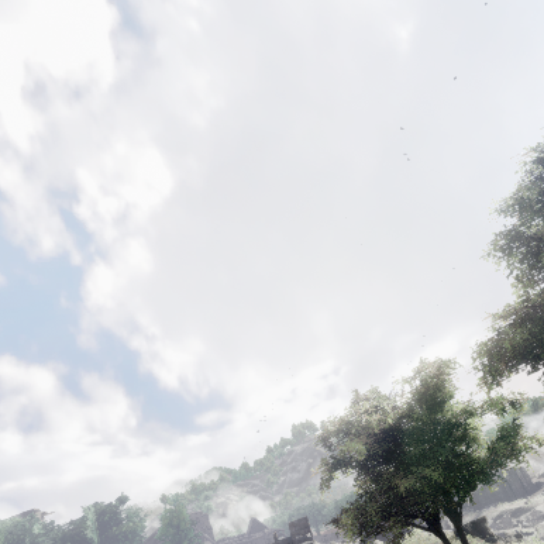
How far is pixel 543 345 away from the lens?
10.8m

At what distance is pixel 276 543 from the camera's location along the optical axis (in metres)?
27.0

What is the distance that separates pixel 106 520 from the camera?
58.0 metres

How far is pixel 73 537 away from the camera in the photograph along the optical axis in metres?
56.6

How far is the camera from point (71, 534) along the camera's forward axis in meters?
56.7

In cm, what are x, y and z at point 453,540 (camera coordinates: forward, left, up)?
(2622, -1191, -1769)

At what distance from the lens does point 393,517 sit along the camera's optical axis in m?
16.3

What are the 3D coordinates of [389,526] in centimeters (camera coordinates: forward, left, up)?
(1696, -491, -1060)

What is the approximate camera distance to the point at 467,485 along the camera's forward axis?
15457mm

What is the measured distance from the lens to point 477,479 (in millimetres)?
14922

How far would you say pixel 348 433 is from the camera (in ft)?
55.4
